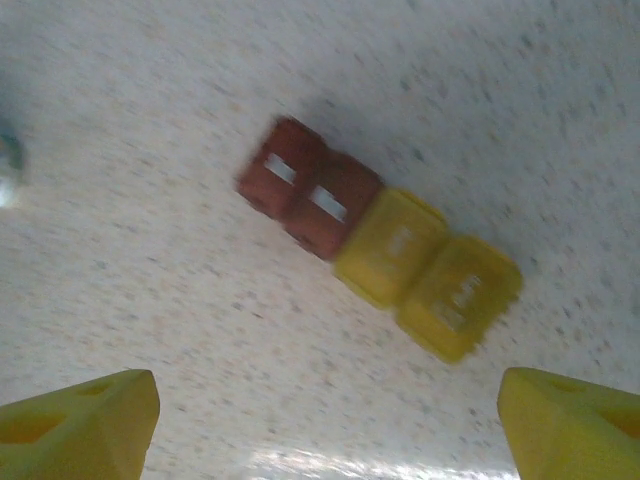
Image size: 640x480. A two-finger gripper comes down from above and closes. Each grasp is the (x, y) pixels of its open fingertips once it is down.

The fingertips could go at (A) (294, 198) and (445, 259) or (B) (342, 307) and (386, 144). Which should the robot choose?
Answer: B

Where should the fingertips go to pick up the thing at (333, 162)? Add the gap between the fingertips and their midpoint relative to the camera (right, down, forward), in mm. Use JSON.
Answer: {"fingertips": [[328, 293], [418, 165]], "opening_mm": 66, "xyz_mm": [21, -5, 164]}

